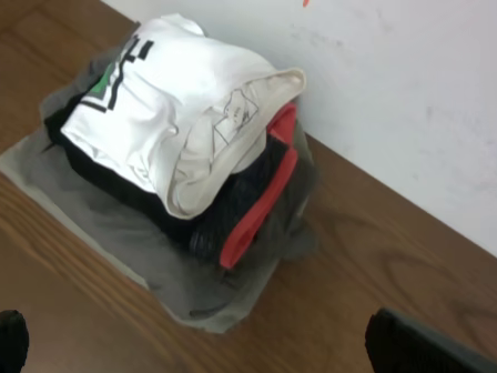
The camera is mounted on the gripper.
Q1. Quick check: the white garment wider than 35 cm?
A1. no

